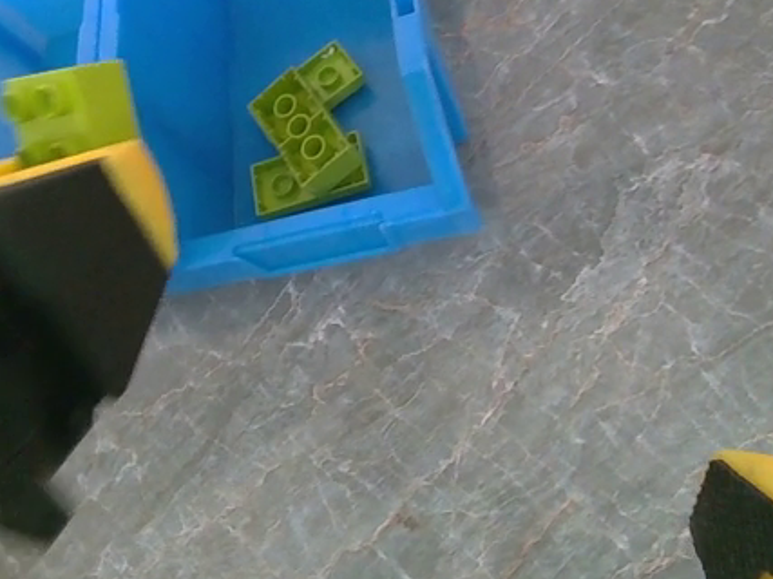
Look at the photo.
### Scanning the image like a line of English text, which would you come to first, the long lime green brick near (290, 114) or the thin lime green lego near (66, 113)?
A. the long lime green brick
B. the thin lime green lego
B

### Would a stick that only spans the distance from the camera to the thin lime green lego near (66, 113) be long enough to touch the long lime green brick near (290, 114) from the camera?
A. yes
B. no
B

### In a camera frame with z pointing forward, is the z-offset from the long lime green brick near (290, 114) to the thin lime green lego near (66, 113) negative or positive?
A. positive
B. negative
B

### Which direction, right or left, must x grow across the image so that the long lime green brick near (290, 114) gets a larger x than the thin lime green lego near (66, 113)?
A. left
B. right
B

